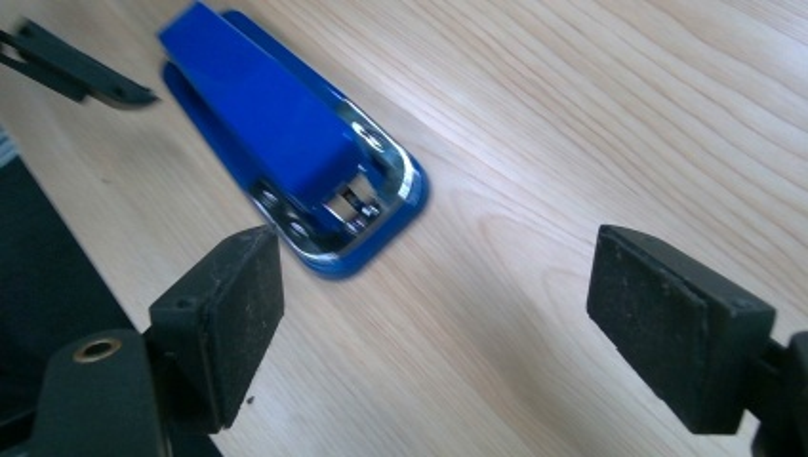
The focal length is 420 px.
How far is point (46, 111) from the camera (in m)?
0.205
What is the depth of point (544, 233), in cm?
15.0
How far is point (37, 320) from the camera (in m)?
0.232
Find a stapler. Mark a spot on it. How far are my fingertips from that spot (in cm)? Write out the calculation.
Where the fingertips would meet: pixel (436, 252), depth: about 11.2 cm
Stapler: pixel (225, 75), depth: about 14.1 cm
Ahead = object depth - fingertip depth = 14.1 - 11.2 = 2.9 cm
Right of the fingertips: about -6.9 cm
Down from the fingertips: about -5.9 cm
Distance = sqrt(ahead^2 + right^2 + down^2) = sqrt(2.9^2 + (-6.9)^2 + (-5.9)^2) = 9.5 cm
